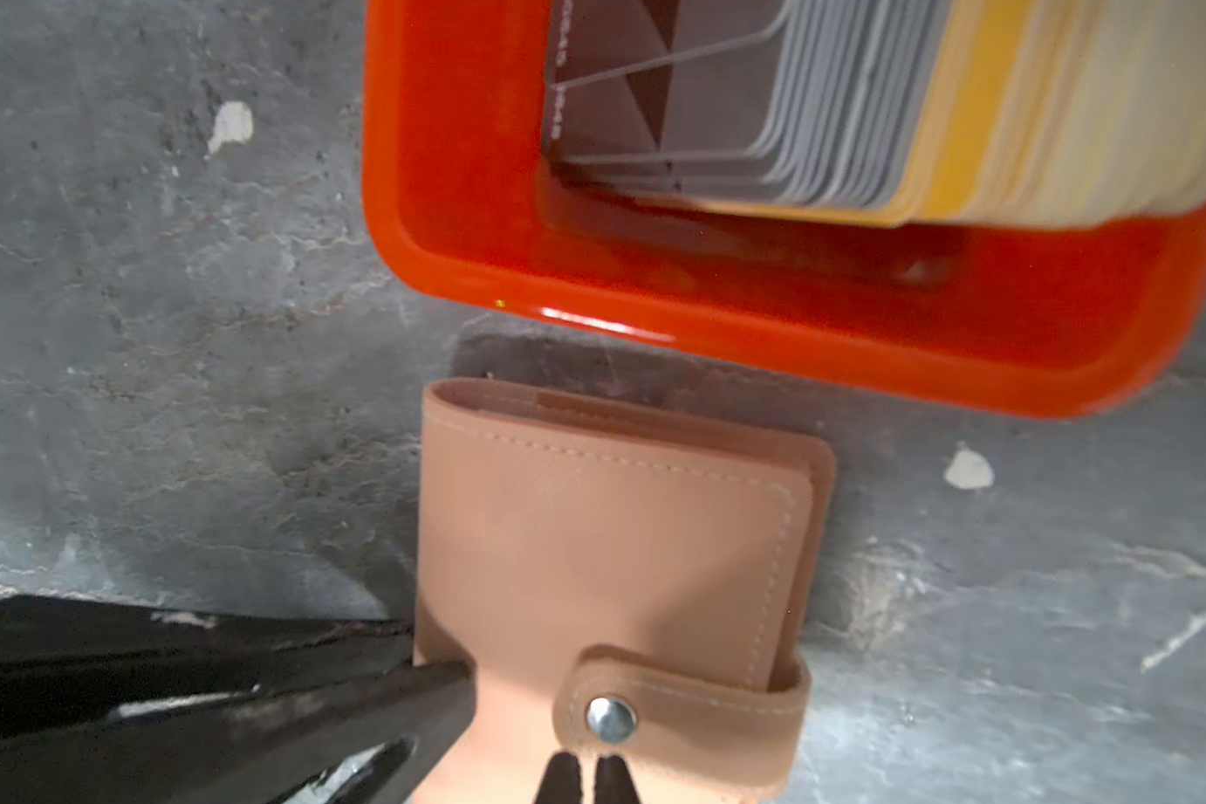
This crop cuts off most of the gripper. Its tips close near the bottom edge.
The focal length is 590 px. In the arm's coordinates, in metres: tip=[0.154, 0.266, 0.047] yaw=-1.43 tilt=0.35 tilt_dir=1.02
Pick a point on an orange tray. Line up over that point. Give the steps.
Orange tray: pixel (1092, 287)
Where the gripper would land: (607, 713)
Gap right in the picture ≈ 0.059 m
Gap up in the picture ≈ 0.072 m
Picture right, in the arm's axes = (cos(yaw), sin(yaw)) = (cos(-1.43), sin(-1.43)) = (0.140, -0.990)
Picture up, in the arm's axes = (-sin(yaw), cos(yaw)) = (0.990, 0.140)
Move = gap right × picture right + gap up × picture up = 0.059 × (0.140, -0.990) + 0.072 × (0.990, 0.140) = (0.080, -0.048) m
New position = tip + move = (0.154, 0.266) + (0.080, -0.048) = (0.234, 0.218) m
Distance to move = √(0.080² + (-0.048)²) = 0.093 m
Lined up already (within 0.02 m)? 0.093 ≥ 0.02, so no
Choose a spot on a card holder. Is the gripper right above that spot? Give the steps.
Card holder: pixel (621, 531)
Where the gripper would land: (607, 713)
Gap right in the picture ≈ 0.003 m
Gap up in the picture ≈ 0.034 m
Picture right, in the arm's axes = (cos(yaw), sin(yaw)) = (cos(-1.43), sin(-1.43)) = (0.140, -0.990)
Picture up, in the arm's axes = (-sin(yaw), cos(yaw)) = (0.990, 0.140)
Move = gap right × picture right + gap up × picture up = 0.003 × (0.140, -0.990) + 0.034 × (0.990, 0.140) = (0.034, 0.002) m
New position = tip + move = (0.154, 0.266) + (0.034, 0.002) = (0.188, 0.268) m
Distance to move = √(0.034² + 0.002²) = 0.034 m
Lined up (within 0.02 m)? 0.034 ≥ 0.02, so no
